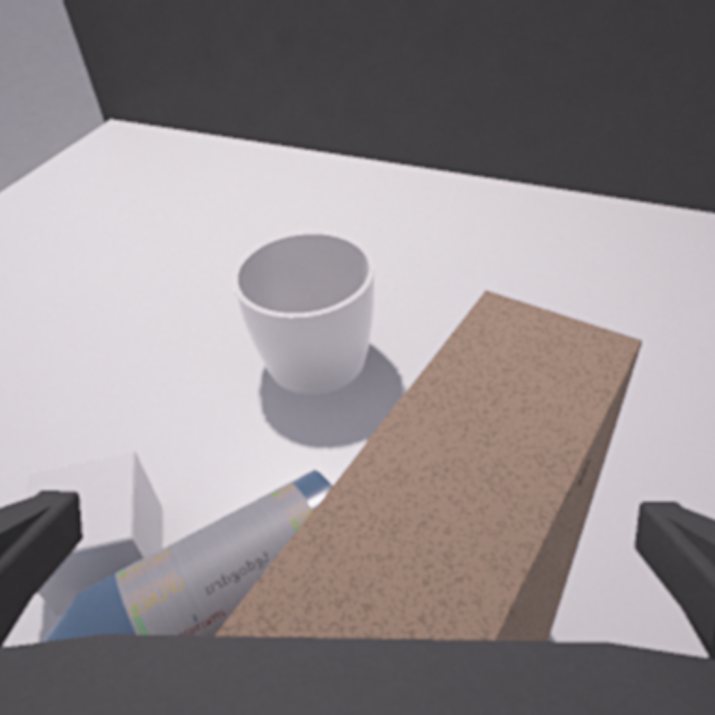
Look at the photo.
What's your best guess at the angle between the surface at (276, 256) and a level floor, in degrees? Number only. 88
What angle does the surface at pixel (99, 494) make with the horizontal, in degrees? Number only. 0
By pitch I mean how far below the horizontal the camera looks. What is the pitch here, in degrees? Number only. 44
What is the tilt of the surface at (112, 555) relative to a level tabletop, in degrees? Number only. 90
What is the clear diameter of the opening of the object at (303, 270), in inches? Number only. 3.4
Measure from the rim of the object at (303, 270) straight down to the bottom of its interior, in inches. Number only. 2.9
